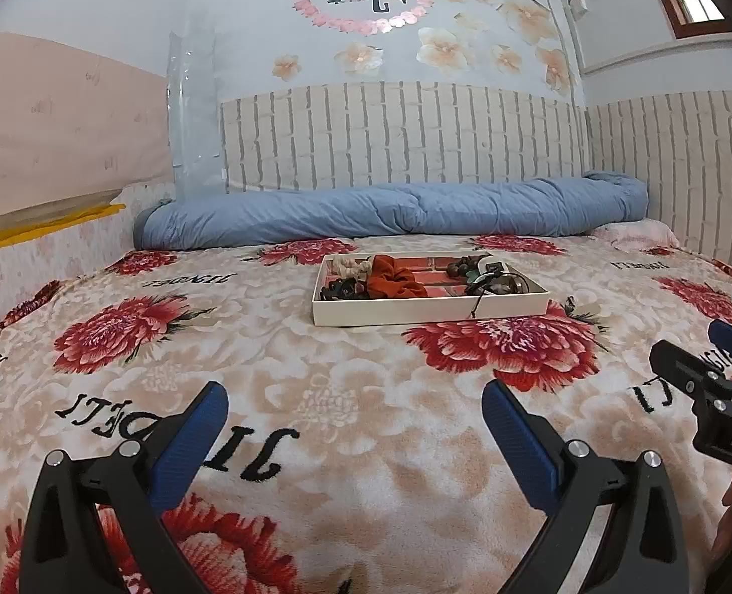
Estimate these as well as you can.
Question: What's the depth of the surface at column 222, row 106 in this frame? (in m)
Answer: 1.129 m

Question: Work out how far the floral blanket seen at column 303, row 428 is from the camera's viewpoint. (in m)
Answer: 0.227 m

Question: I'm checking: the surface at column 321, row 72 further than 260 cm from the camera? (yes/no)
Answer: no

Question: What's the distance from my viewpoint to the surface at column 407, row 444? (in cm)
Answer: 20.8 cm

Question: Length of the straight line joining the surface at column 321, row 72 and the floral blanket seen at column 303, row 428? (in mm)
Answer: 1414 mm

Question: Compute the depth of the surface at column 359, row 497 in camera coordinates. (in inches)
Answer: 6.5 in

